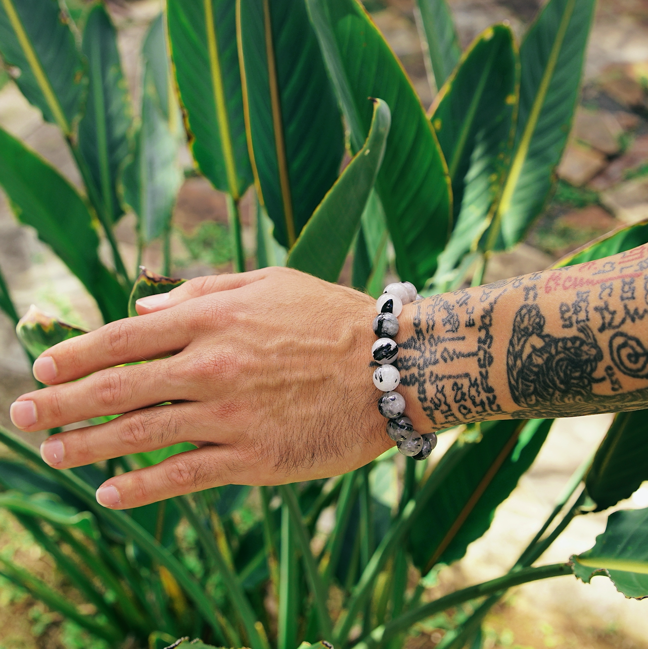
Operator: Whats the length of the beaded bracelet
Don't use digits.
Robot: Nine centimetres
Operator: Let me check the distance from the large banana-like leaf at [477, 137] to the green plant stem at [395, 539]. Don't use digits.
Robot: Twenty-eight centimetres
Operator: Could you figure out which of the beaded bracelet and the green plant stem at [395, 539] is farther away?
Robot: The green plant stem
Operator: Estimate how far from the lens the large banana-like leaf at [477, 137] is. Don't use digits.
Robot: Fifty-five centimetres
